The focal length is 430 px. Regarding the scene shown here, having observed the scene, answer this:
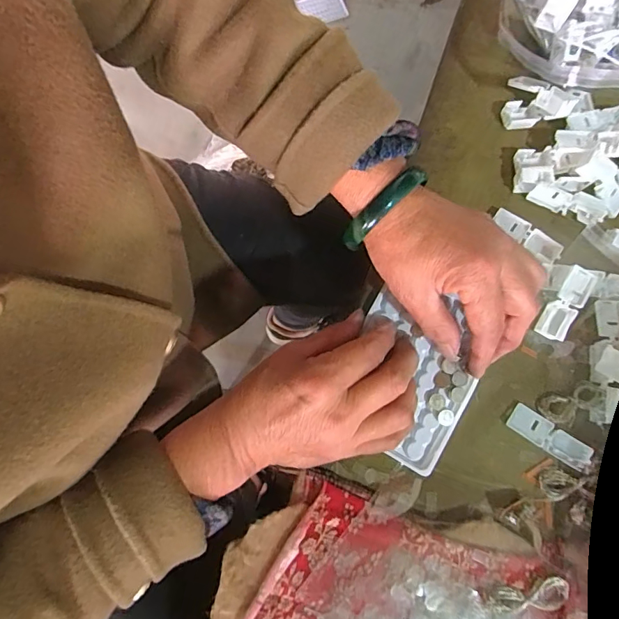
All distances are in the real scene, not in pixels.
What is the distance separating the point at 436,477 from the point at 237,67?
0.974ft

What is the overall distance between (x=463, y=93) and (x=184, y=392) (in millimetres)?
350

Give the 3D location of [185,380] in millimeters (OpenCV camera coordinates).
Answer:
(-111, 64, 386)

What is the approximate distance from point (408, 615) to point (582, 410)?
0.591 feet

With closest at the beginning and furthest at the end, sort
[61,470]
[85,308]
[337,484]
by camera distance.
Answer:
1. [85,308]
2. [61,470]
3. [337,484]

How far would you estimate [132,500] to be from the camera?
0.819 ft

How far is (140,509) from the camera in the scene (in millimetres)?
250

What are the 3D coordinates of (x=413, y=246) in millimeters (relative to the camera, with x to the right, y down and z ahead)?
(63, -38, 261)

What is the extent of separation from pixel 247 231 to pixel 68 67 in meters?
0.30

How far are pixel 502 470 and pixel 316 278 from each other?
25.5cm

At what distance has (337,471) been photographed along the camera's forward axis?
305 millimetres

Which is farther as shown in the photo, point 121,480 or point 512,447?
point 512,447

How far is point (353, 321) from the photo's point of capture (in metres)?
0.30

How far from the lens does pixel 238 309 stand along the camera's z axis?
1.493ft

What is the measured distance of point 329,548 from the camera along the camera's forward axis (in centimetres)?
28.3

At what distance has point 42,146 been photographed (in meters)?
0.18

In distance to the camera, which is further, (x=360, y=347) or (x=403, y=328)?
(x=403, y=328)

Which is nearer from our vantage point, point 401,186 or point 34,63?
point 34,63

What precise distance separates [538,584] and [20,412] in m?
0.31

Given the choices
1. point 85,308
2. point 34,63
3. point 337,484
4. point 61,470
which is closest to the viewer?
point 34,63

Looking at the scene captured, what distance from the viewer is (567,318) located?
12.20 inches

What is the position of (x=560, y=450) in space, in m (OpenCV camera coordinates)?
(0.175, 0.098, 0.302)

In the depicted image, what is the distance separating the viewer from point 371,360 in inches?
10.73
